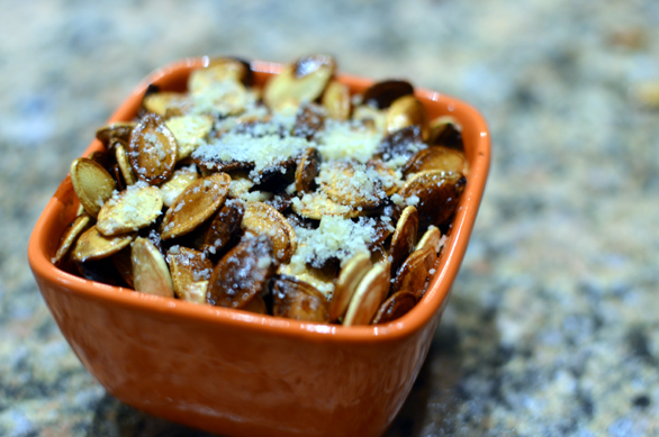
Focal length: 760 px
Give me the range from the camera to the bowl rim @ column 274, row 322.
Its depth is about 6.3 in.
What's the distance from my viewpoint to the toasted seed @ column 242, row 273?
That's 6.7 in.
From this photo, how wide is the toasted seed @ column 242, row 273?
That'd be about 0.5 in.
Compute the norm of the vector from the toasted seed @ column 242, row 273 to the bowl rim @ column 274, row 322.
Estimated: 0.7 in.
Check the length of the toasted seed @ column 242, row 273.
It's 0.7 in long.
